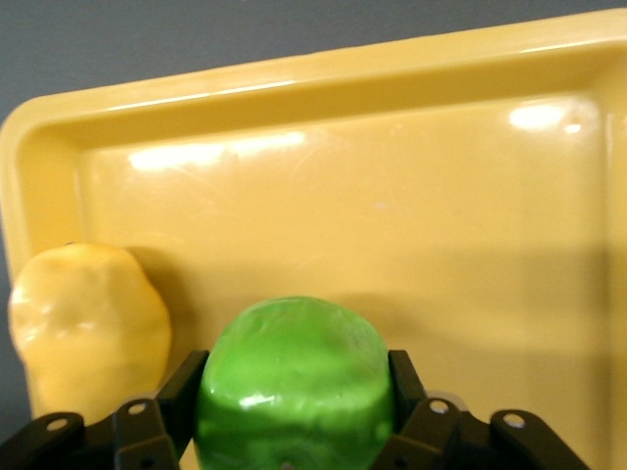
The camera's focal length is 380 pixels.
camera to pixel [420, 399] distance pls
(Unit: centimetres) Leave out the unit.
11.6
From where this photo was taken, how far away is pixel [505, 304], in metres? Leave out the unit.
0.192
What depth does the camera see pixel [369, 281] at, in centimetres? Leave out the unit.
20.3
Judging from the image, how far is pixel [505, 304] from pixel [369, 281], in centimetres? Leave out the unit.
6.9
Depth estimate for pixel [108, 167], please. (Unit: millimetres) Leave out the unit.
222
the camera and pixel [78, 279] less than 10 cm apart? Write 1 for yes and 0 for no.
0
